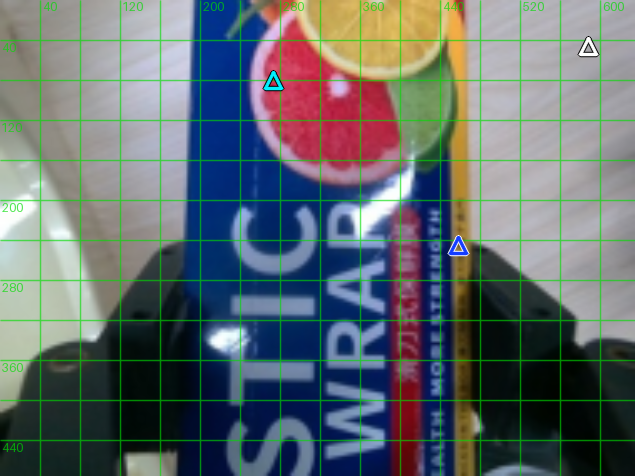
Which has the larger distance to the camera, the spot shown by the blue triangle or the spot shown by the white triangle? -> the spot shown by the white triangle
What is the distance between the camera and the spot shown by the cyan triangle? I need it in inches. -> 3.4 inches
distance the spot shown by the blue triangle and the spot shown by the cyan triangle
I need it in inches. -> 1.8 inches
